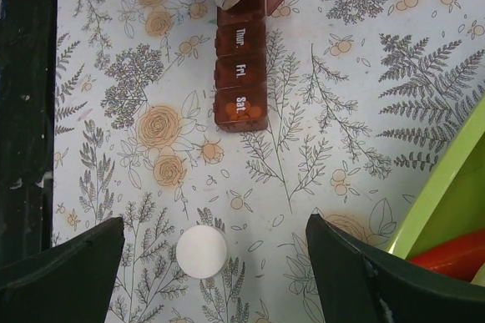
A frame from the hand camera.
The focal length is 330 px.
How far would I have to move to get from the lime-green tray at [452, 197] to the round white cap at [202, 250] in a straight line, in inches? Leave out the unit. 6.6
